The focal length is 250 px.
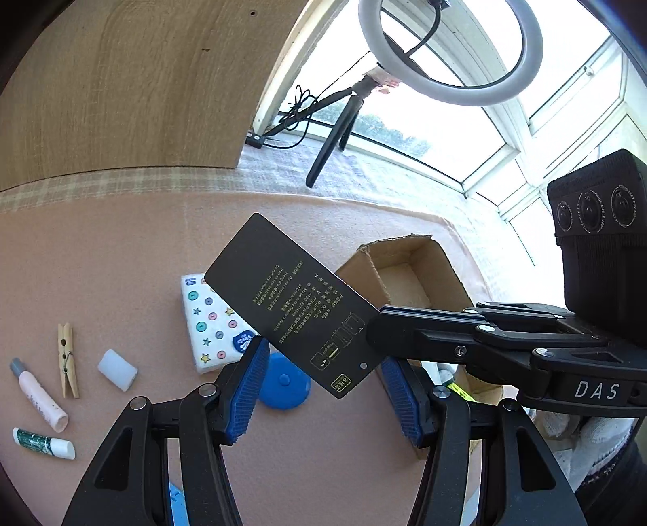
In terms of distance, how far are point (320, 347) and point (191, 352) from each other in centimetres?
12.5

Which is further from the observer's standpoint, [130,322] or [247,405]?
[130,322]

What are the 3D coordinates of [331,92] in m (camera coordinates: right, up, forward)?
(0.011, 0.301, 0.327)

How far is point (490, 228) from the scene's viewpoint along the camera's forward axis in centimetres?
92.2

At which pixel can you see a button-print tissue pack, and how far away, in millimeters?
[210,324], 167 millimeters

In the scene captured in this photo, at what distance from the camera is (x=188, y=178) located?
254mm

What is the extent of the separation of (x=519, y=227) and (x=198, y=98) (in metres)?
1.847

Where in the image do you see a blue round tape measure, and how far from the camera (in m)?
(283, 389), 0.186 m

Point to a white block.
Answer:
(117, 370)

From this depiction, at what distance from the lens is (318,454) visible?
0.178m

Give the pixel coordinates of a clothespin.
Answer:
[68,360]

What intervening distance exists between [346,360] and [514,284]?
3.156 ft

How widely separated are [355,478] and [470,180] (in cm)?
107.7

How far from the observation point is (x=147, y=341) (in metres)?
0.157

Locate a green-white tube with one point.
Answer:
[43,443]

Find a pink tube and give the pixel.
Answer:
[39,395]

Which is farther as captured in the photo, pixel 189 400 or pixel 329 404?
pixel 329 404

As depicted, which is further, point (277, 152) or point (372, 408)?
point (277, 152)

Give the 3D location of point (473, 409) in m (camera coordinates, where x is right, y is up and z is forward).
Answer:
(0.050, -0.045, 0.064)

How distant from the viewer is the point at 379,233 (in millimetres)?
385

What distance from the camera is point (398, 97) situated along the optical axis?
1.492 feet

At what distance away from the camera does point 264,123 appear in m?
0.351

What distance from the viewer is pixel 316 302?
0.371ft
